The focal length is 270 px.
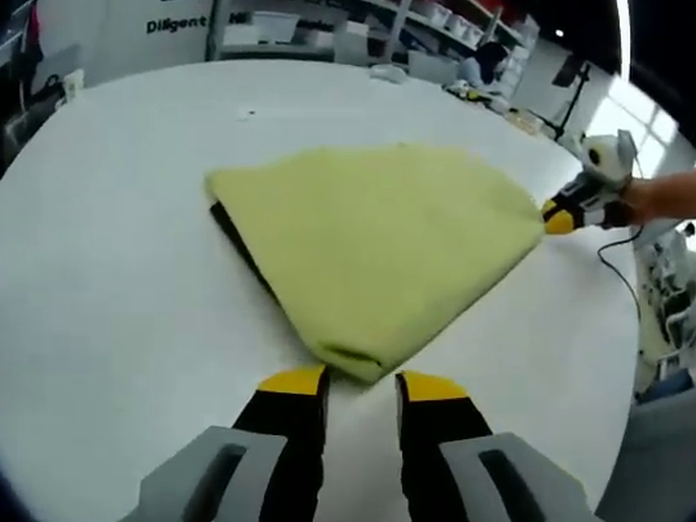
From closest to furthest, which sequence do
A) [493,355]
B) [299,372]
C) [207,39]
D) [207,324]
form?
[299,372], [207,324], [493,355], [207,39]

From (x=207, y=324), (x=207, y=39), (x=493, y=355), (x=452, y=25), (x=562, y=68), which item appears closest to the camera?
(x=207, y=324)

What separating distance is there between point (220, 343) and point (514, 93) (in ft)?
18.585

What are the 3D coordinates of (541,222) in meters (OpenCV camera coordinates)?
(0.252, -0.049, 0.293)

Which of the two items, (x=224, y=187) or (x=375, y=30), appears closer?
(x=224, y=187)

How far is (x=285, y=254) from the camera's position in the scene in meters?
0.168

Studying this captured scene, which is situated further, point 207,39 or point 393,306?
point 207,39

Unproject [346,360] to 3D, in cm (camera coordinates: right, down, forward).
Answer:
(-0.1, 4.8, 12.7)

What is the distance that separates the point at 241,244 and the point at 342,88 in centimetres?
54.5

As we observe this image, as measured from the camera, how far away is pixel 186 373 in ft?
0.375

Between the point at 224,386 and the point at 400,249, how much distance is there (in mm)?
149

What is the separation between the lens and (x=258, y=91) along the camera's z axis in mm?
428

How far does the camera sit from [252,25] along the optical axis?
1.382 meters

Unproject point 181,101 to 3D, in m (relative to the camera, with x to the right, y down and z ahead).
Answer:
(-0.291, -0.265, 0.348)

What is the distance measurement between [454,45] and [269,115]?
154.87 inches

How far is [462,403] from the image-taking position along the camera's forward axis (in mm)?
77

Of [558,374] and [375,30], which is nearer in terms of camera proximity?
[558,374]

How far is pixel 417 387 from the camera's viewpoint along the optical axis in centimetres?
9.0

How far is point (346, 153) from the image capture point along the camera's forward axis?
290 millimetres

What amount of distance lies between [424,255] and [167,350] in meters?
0.184

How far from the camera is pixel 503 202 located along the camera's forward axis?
310 mm

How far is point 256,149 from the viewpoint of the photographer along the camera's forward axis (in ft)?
0.885

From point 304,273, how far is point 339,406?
0.254 ft
